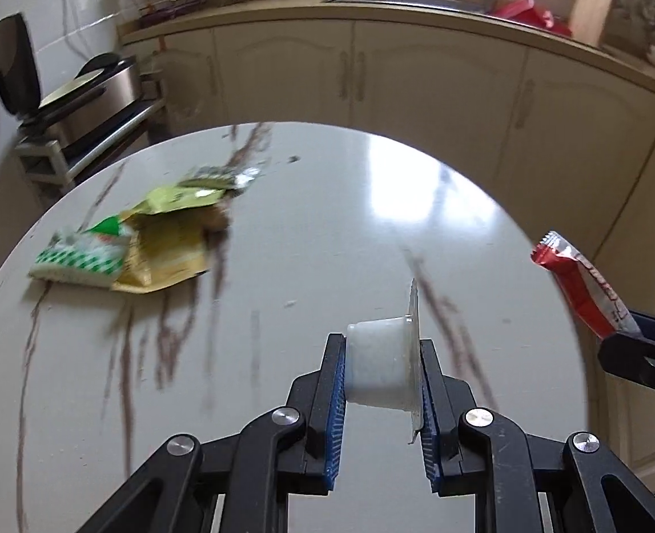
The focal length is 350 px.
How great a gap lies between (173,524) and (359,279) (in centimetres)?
21.2

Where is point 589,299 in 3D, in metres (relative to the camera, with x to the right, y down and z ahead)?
(0.116, 0.016, 0.130)

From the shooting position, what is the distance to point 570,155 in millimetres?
750

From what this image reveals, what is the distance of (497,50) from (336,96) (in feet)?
1.412

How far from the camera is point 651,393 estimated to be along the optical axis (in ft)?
1.661

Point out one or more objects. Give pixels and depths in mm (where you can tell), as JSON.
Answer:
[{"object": "appliance rack", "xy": [59, 158]}, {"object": "small white plastic cup", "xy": [377, 365], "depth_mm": 106}, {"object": "round white marble table", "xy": [319, 214], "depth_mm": 299}]

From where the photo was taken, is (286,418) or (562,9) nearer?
(286,418)

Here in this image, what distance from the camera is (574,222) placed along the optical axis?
2.896ft

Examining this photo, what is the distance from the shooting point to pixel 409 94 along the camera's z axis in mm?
807

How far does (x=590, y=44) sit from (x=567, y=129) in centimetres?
27.1

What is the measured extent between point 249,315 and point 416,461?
138 mm

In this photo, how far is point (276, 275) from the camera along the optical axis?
25.7 centimetres

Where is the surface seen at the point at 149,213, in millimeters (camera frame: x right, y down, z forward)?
(-148, -43, 269)

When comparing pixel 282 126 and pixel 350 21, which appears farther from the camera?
pixel 350 21

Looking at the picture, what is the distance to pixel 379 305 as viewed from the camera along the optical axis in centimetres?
23.3

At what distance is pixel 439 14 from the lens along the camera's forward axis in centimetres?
63.4

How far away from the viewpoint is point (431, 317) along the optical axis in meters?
0.224

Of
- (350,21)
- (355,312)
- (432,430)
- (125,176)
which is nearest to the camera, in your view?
(432,430)
